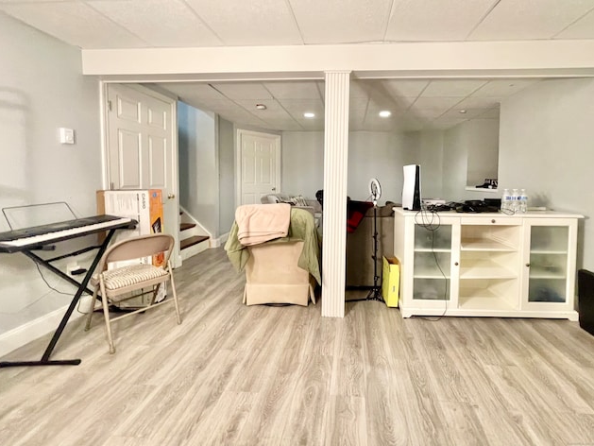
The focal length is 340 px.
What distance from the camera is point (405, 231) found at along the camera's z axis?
9.08ft

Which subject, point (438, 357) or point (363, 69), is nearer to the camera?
point (438, 357)

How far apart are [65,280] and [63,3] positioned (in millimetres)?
1862

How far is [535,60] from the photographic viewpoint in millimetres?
2576

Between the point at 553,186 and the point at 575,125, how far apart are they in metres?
0.55

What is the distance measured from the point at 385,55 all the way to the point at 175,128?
269 cm

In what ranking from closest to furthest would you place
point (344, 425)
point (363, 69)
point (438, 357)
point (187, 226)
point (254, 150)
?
point (344, 425), point (438, 357), point (363, 69), point (187, 226), point (254, 150)

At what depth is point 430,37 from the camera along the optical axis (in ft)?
8.37

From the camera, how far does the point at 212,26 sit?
244 centimetres

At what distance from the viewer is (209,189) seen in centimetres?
546

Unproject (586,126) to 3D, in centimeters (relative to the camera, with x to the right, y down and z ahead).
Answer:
(235, -79, 278)

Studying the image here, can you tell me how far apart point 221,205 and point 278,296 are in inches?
119

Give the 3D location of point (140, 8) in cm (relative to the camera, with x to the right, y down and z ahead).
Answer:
(-100, -137, 219)

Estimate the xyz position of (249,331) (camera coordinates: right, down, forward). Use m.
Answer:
(-0.36, 0.82, 2.59)

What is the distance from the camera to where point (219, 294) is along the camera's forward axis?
3.42 m

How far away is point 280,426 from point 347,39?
8.49 feet

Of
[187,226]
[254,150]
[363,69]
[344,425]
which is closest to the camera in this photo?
[344,425]

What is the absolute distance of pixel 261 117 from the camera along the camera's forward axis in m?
5.39

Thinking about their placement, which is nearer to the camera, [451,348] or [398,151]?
[451,348]

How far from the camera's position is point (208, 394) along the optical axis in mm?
1805

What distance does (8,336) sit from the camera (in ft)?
7.34

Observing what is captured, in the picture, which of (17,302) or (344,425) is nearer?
(344,425)

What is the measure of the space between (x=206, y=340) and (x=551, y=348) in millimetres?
2373
